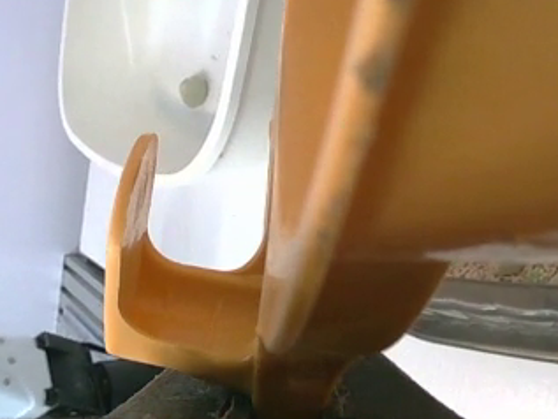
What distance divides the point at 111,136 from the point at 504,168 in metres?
0.599

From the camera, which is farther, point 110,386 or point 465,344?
point 110,386

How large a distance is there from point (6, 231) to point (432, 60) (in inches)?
34.01

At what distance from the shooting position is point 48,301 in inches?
35.52

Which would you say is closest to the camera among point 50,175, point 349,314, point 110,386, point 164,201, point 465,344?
point 349,314

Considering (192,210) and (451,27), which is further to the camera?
(192,210)

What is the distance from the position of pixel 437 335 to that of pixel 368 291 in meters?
0.327

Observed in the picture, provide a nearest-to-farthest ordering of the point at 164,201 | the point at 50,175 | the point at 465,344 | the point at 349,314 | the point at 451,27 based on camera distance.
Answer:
the point at 451,27 → the point at 349,314 → the point at 465,344 → the point at 164,201 → the point at 50,175

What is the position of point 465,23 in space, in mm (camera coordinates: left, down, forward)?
(-16, -16, 60)

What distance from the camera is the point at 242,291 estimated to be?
126 mm

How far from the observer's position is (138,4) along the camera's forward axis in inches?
27.92

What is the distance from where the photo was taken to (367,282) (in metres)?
0.081

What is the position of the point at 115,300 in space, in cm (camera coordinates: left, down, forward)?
(2.7, 1.5, 11.6)

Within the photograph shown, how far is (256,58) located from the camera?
0.417 m

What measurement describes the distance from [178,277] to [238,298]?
0.013 meters

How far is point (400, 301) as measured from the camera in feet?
0.275

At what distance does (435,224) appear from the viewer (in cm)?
7.3

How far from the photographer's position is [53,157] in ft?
2.833

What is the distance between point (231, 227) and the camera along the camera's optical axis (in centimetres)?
57.7

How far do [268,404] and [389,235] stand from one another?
3.2 centimetres

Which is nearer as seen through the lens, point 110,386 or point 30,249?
point 110,386

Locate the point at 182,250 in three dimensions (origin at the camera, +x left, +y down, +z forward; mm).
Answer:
(90, 39, 645)

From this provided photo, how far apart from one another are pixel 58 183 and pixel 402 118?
2.824 feet
